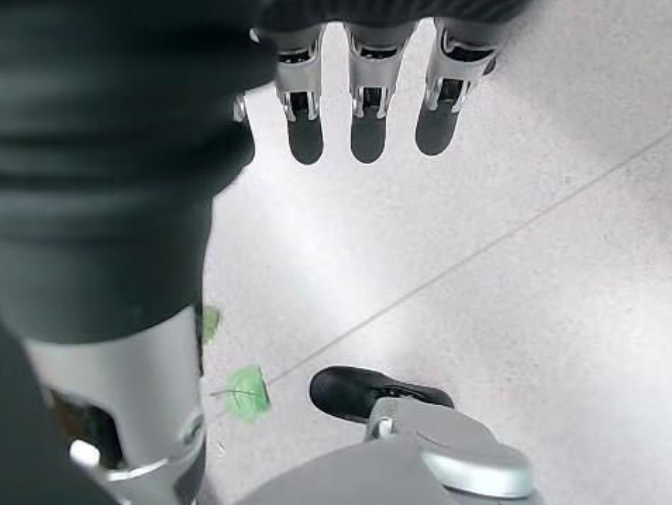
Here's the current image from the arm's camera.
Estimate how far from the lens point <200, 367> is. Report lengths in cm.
9.2 centimeters
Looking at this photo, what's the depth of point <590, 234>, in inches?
23.9 inches
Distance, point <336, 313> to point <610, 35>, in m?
0.544 meters
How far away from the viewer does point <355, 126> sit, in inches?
7.5 inches
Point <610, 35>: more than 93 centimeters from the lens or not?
no
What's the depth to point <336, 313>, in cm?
62.1 centimeters
